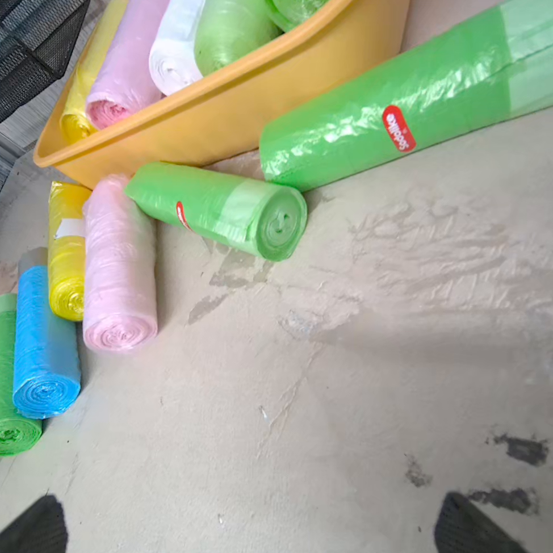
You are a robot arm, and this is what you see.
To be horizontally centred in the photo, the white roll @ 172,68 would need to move right.
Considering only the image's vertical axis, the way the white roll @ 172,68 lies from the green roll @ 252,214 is up.
